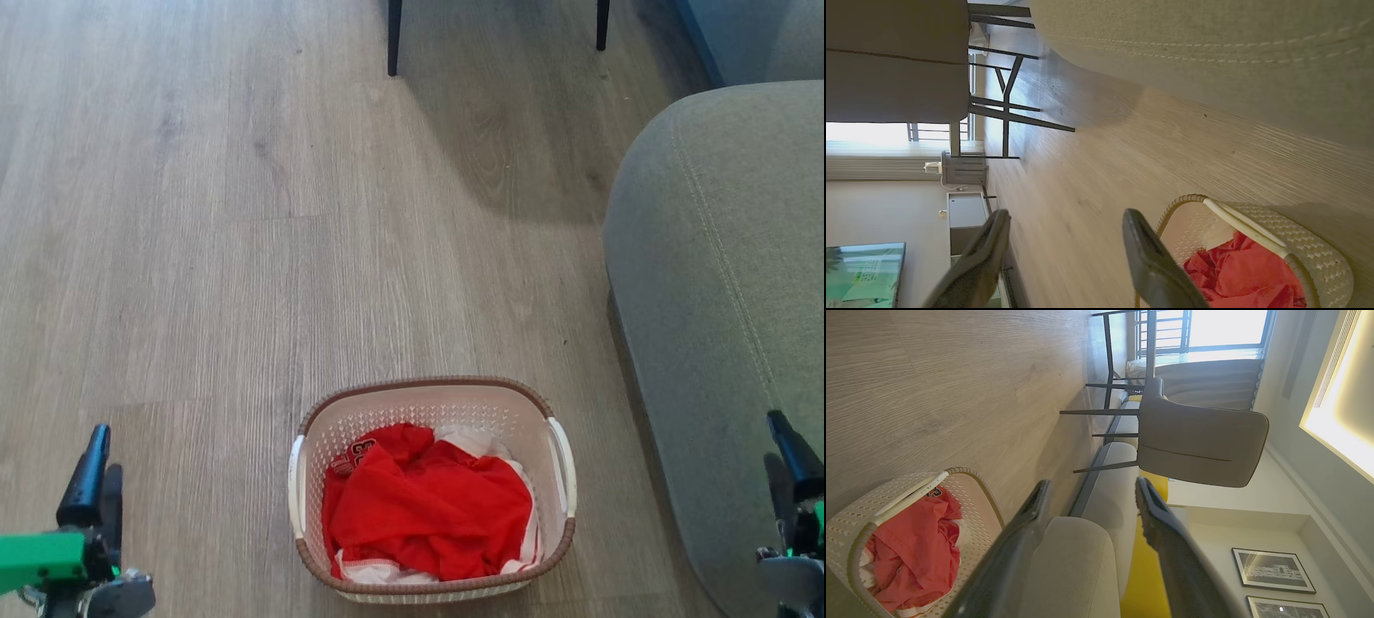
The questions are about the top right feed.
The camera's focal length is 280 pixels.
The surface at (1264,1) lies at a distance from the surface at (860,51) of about 0.94 m.
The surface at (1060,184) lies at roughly 1.29 m from the camera.
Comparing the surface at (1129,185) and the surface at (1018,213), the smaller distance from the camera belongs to the surface at (1129,185).
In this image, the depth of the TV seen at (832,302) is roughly 1.68 m.
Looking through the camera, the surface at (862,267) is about 2.01 m away.
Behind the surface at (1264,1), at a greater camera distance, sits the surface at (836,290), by 1.61 m.
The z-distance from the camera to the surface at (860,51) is 0.69 m.
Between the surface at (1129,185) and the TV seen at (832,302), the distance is 2.39 m.
